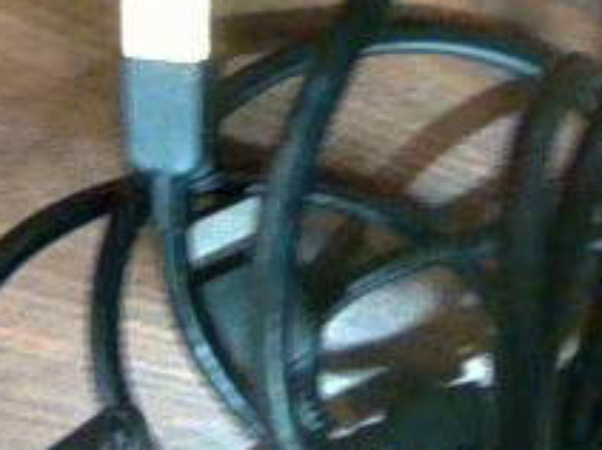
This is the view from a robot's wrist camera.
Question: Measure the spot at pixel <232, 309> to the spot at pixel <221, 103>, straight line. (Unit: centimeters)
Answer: 4.0 cm

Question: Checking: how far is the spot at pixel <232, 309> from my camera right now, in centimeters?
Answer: 18.1 cm

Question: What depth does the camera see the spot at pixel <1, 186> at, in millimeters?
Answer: 172 mm

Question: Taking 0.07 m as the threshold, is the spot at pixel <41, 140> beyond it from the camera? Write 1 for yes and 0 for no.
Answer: 1

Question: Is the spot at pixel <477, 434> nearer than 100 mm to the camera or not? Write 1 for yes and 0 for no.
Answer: 0

